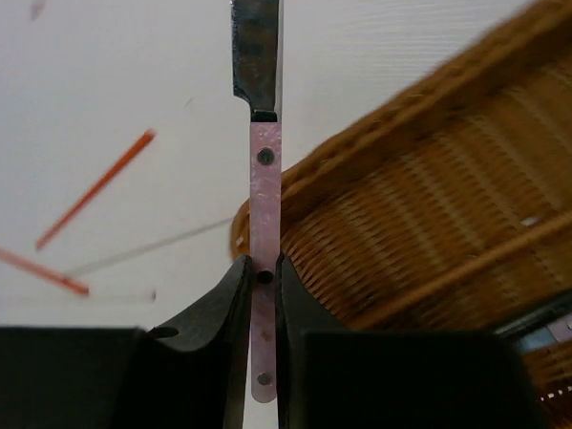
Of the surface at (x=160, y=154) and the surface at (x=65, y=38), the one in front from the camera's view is the surface at (x=160, y=154).
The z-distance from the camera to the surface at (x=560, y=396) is 0.213 m.
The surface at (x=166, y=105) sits 0.356 m from the camera.
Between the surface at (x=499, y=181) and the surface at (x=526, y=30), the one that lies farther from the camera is the surface at (x=499, y=181).
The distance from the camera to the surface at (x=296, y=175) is 0.235 m.
